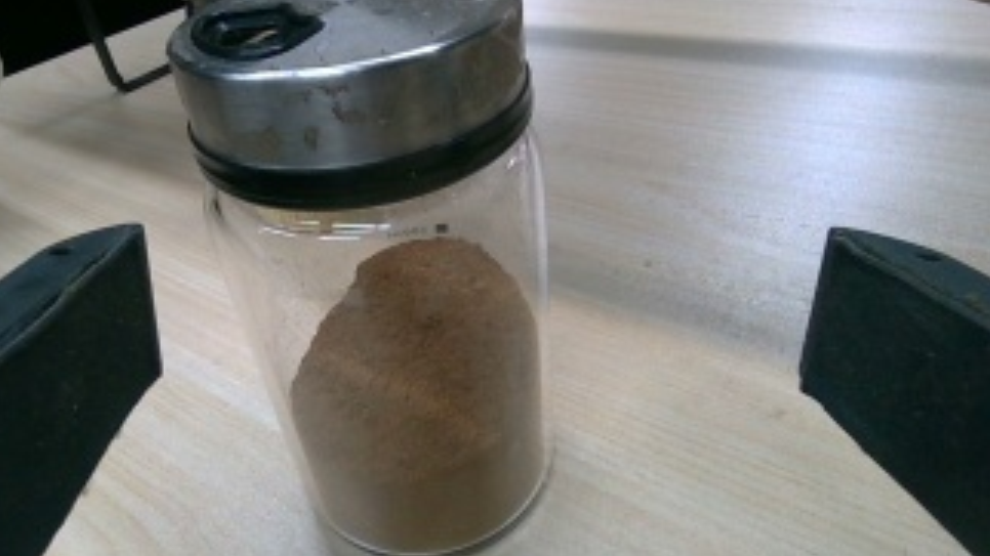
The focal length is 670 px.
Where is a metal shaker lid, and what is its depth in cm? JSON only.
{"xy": [348, 69], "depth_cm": 8.2}
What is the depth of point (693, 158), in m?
0.26
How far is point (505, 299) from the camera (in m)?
0.11
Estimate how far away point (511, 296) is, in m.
0.11
